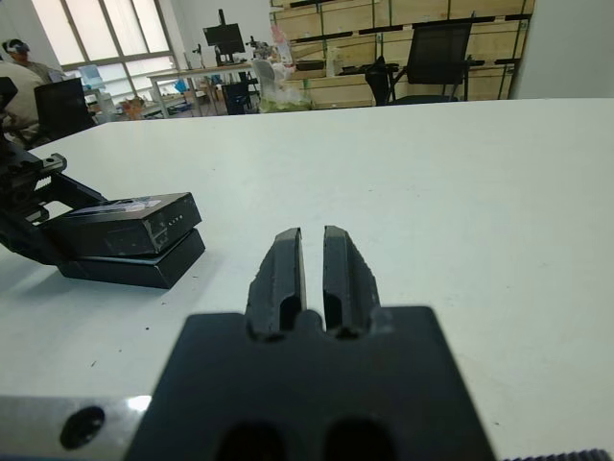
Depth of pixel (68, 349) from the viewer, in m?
Roughly 0.169 metres.
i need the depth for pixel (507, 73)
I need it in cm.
Roughly 234.1 centimetres.
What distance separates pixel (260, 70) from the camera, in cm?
Roughly 271.1 centimetres.
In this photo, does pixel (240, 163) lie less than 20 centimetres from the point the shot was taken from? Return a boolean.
False
